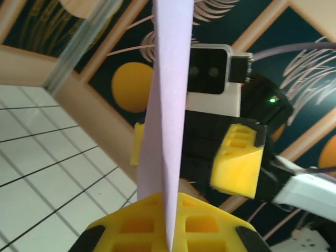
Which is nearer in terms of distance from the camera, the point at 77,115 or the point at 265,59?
the point at 265,59

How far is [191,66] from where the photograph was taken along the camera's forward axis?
0.190 m

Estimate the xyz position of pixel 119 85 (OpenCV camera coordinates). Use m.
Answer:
(-0.171, -0.152, 0.753)

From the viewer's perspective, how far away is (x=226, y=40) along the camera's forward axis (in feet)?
2.131

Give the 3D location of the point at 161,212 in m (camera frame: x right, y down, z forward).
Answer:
(-0.002, 0.029, 0.071)

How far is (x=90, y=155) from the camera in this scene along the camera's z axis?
650mm

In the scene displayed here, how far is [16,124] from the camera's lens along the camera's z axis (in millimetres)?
528

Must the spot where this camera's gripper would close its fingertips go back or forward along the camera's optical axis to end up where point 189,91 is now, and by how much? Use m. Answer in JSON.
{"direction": "forward", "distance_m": 0.103}

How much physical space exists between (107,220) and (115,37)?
76.8 cm

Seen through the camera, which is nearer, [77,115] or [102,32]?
[102,32]

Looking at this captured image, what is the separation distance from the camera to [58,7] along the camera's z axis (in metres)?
0.592

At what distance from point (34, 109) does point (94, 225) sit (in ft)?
2.229

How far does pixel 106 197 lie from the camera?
56.4cm

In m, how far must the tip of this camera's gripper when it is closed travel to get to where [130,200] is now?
0.575

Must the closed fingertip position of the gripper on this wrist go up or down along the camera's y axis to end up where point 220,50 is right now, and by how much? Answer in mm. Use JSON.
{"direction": "up", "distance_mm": 100}

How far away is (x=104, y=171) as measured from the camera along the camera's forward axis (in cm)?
64.3

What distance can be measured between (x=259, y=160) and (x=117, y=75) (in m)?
0.693

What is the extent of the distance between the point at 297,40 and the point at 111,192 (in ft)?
2.307

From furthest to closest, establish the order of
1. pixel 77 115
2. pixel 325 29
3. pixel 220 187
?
pixel 77 115
pixel 325 29
pixel 220 187

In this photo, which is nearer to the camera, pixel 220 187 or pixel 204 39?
pixel 220 187

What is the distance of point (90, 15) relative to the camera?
0.707 meters

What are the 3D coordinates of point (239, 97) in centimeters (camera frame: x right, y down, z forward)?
(6.5, -2.6, 18.7)

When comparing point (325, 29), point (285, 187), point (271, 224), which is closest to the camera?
point (285, 187)

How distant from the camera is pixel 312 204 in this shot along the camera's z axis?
0.304 metres

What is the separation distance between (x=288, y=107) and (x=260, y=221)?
1.882 feet

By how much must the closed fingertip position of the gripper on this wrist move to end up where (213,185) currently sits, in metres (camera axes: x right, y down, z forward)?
(0.027, 0.001, 0.031)

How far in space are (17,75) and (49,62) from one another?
114 mm
